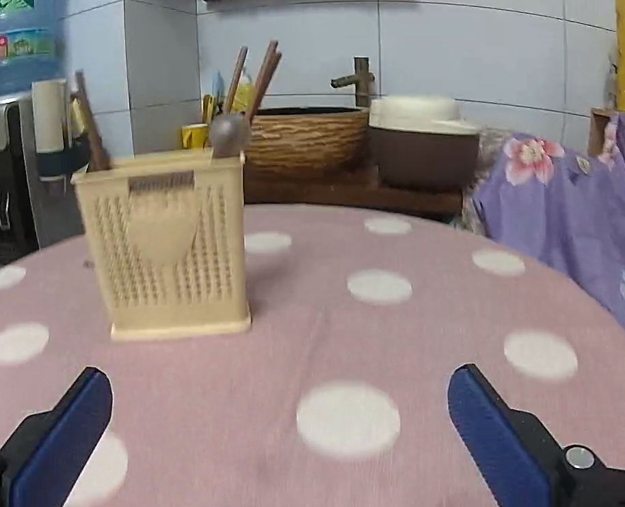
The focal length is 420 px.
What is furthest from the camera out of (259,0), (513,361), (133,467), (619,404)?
(259,0)

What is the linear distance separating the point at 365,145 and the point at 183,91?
2.027ft

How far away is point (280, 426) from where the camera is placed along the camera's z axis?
0.27 metres

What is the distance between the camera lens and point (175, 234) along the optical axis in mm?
326

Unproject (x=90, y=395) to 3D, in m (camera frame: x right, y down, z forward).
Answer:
(-0.055, 0.036, 0.090)

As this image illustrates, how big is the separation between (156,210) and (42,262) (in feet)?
1.09

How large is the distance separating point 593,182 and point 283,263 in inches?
26.92

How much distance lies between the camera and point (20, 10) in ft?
2.29

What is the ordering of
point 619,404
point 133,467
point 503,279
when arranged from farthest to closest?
1. point 503,279
2. point 619,404
3. point 133,467

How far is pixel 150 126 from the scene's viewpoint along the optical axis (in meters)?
1.05

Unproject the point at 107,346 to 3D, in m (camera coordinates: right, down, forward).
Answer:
(-0.185, 0.086, 0.344)

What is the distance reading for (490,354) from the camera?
334mm

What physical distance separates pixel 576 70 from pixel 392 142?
0.79 metres

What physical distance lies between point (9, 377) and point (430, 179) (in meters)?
0.76

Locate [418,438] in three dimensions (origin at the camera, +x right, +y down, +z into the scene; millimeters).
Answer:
(72, 121, 253)

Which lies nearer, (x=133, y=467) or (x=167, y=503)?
(x=167, y=503)

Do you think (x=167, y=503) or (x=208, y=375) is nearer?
(x=167, y=503)

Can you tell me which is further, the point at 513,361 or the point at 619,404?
the point at 513,361

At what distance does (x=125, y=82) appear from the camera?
92.5 cm

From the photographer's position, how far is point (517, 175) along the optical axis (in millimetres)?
761

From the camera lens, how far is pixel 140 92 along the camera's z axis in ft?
3.23

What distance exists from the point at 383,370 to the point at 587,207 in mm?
664

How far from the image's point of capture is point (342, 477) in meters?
0.23
